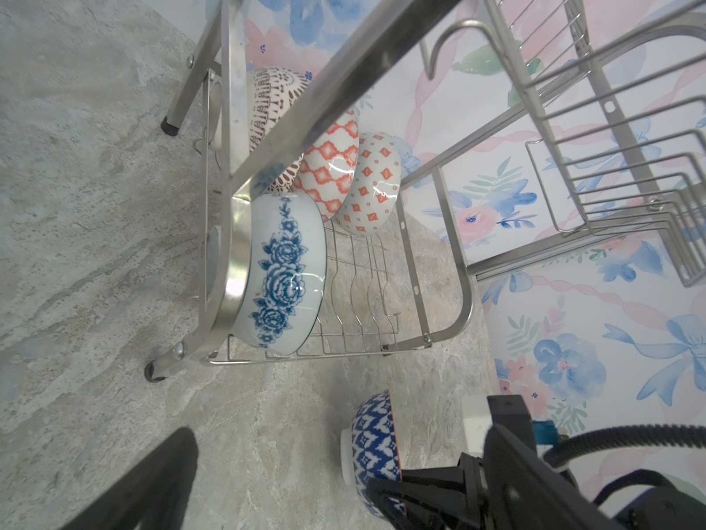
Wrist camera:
Compared with the jaws, the blue-and-white diamond-patterned ceramic bowl seen at 375,440 is off to the right.
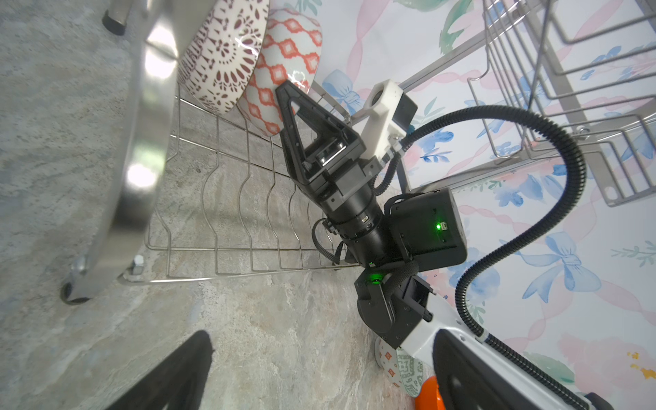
Compared with the jaws, the lattice bowl seen at 290,53 is off to the left.
